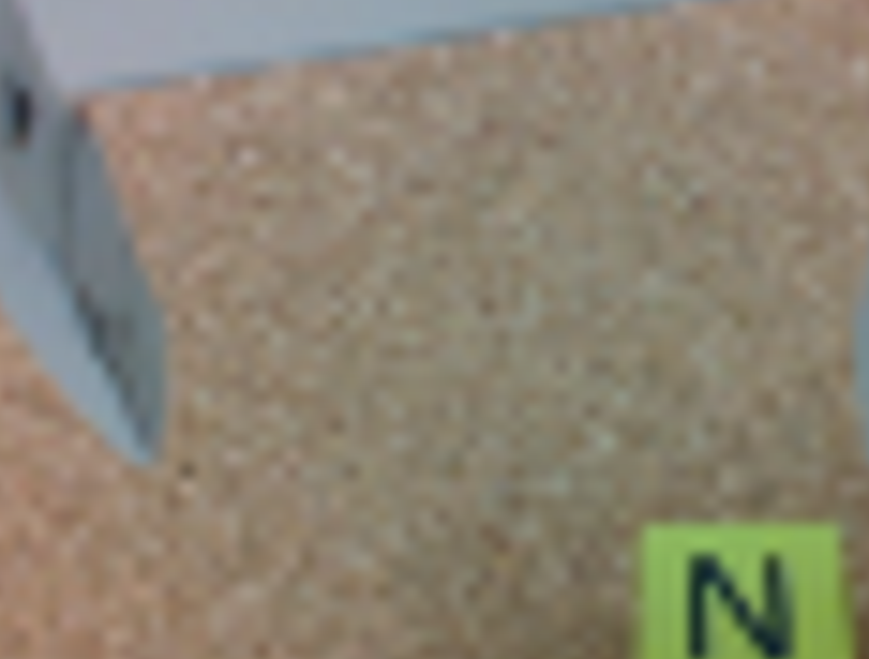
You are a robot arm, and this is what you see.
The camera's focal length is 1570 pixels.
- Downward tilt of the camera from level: 51°
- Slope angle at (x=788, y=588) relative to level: 2°
